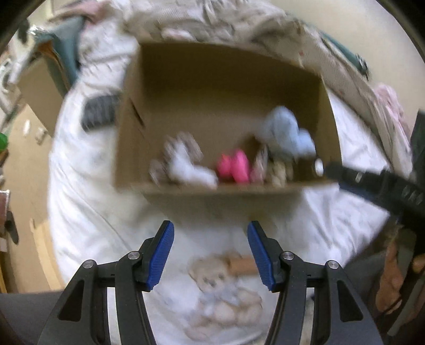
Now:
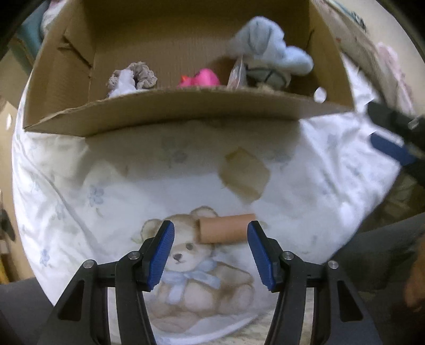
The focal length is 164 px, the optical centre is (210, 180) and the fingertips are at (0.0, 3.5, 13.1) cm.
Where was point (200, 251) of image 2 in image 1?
[228, 280]
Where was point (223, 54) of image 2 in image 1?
[250, 133]
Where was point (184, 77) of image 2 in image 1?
[224, 155]
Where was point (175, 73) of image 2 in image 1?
[215, 149]
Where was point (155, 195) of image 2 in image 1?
[200, 240]
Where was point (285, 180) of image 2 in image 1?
[287, 233]
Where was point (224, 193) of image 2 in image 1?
[246, 242]
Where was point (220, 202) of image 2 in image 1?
[243, 248]
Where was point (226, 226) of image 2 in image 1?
[246, 263]
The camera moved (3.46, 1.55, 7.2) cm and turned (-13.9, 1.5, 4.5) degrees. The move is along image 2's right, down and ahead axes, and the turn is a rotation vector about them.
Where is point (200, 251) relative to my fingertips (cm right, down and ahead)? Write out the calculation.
Match in image 1: (228, 280)
Lens distortion: too large to triangulate
Estimated depth ≈ 13.6 cm
Right of the camera ≈ -0.9 cm
Down from the camera ≈ 6.3 cm
From the fingertips = (right, down, depth) - fingertips = (-0.9, 6.3, 13.6) - (0.0, 3.5, 13.1) = (-0.9, 2.8, 0.5) cm
Between the fingers? no
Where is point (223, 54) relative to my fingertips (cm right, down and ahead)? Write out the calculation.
Match in image 1: (250, 133)
Lens distortion: too large to triangulate
Estimated depth ≈ 16.1 cm
Right of the camera ≈ 1.6 cm
Down from the camera ≈ -15.9 cm
From the fingertips = (right, down, depth) - fingertips = (1.6, -15.9, 16.1) - (0.0, 3.5, 13.1) = (1.6, -19.4, 3.0) cm
Between the fingers? no
